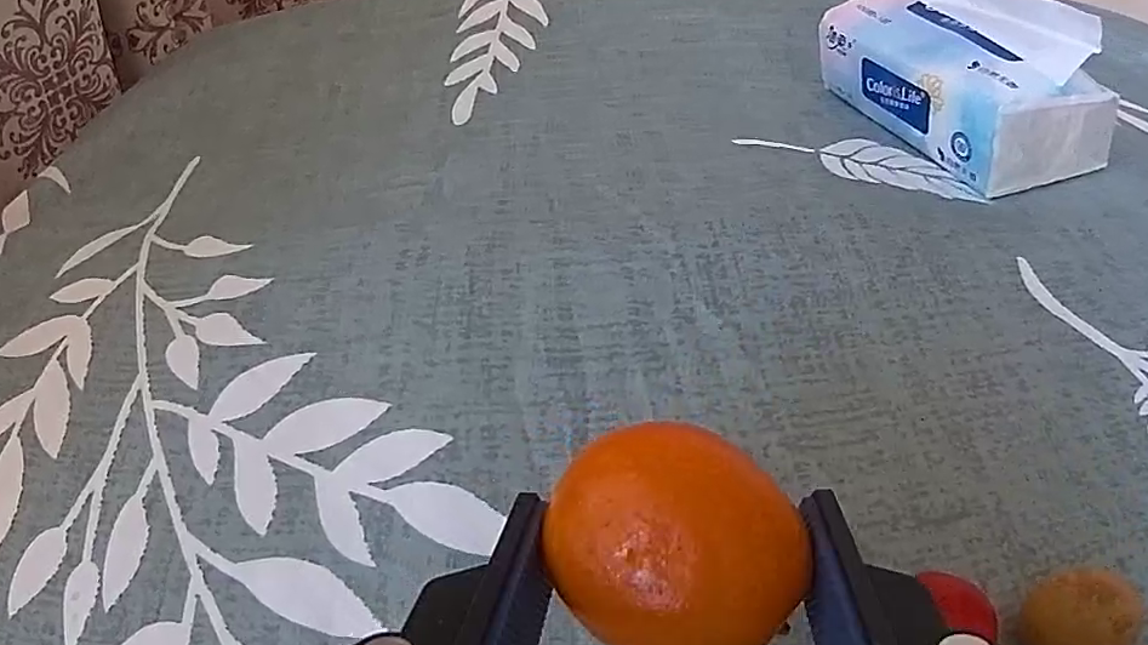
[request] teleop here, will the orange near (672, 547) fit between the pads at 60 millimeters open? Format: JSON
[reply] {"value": true}
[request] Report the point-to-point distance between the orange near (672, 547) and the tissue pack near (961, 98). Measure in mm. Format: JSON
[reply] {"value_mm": 245}
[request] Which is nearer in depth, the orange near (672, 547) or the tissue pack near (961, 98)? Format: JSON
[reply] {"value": "orange"}
